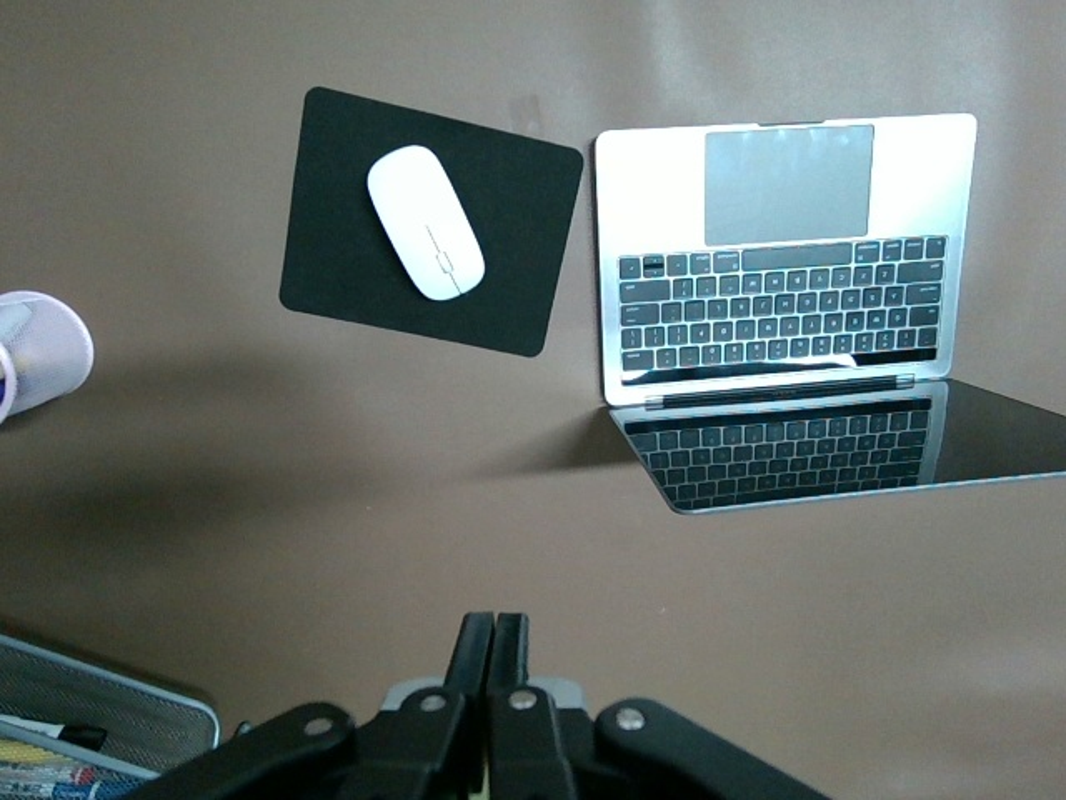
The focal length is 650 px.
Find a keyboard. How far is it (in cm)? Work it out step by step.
Position in the image: (835, 299)
Edges: (620, 317), (941, 296)
Size in pixels = √((941 - 620)² + (317 - 296)²) = 322 px
Real size ≈ 27.1 cm
Distance from the camera = focal length · real size / size in pixels = 650 · 27.1 / 322 = 54.7 cm
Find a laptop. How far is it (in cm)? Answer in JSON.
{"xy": [783, 257], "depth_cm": 51.0}
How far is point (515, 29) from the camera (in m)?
0.46
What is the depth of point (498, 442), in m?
0.53
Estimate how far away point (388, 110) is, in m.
0.46
